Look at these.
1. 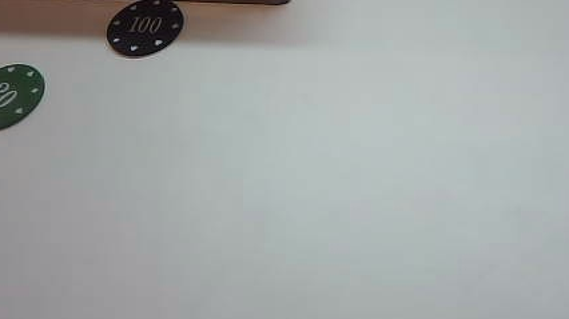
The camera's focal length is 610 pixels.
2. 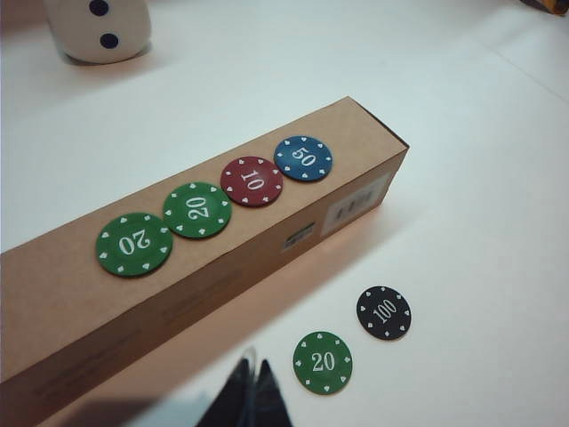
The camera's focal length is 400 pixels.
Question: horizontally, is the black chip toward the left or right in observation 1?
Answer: left

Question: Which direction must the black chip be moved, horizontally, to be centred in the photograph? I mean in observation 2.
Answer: left

